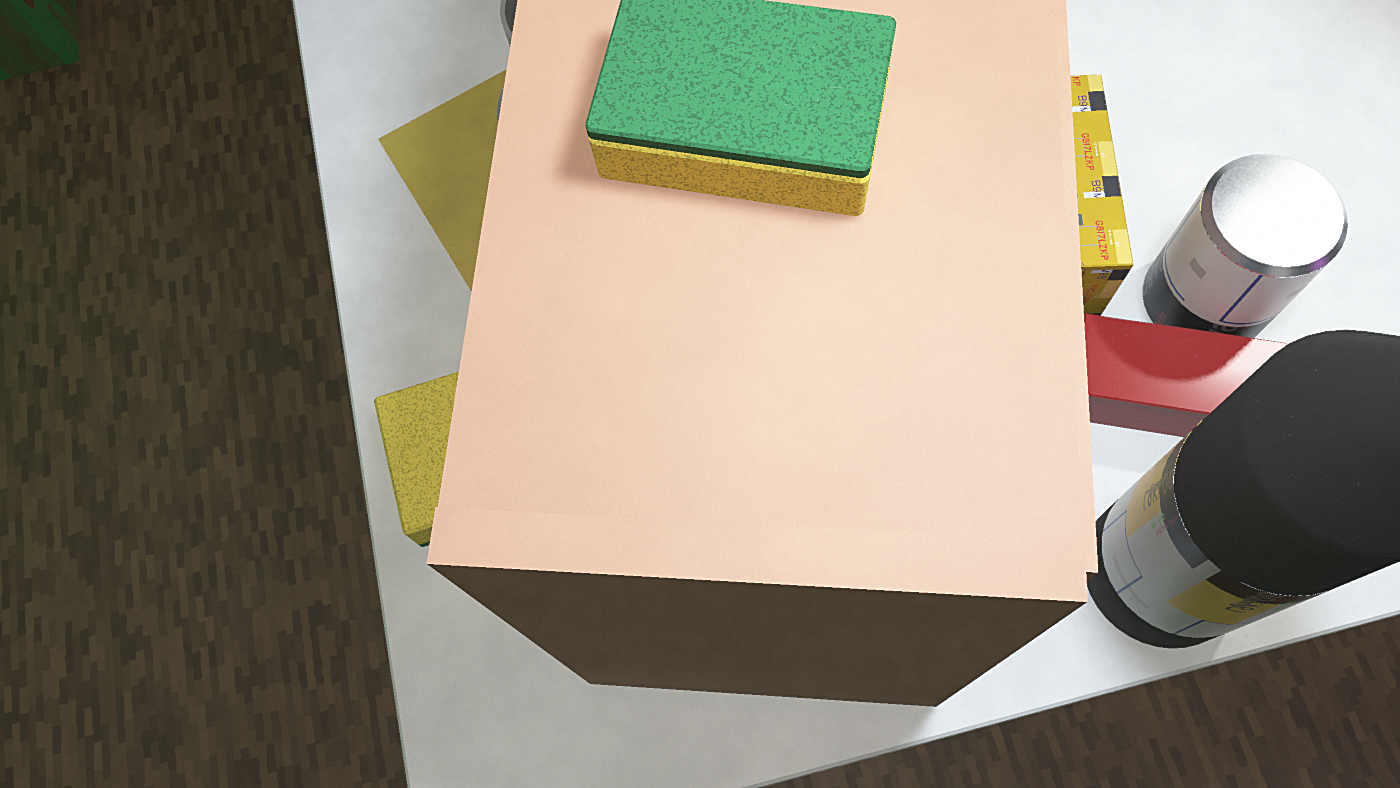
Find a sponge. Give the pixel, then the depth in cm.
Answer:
[743,100], 34.7 cm

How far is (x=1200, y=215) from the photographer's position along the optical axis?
1.939ft

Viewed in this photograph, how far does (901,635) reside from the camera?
392mm

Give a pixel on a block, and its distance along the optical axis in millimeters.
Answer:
(1163, 372), 627 millimeters

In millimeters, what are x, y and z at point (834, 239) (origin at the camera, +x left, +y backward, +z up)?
(-44, -361, 50)

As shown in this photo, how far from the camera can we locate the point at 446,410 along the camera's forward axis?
0.655 metres

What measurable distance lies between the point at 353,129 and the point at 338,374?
0.888 m

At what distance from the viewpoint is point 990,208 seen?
0.361 m

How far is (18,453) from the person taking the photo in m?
1.586

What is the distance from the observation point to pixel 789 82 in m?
0.348

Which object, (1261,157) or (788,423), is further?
(1261,157)

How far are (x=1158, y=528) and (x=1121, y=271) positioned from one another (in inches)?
6.53

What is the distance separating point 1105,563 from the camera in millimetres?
590

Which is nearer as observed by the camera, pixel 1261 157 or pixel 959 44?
pixel 959 44

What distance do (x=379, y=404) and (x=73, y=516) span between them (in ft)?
3.709

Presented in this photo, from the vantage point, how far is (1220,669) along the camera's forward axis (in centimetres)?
138.1

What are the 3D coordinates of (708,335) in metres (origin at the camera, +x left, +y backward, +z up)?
(-0.003, -0.352, 0.018)

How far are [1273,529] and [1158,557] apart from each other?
0.104 m

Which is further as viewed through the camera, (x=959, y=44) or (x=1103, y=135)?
(x=1103, y=135)
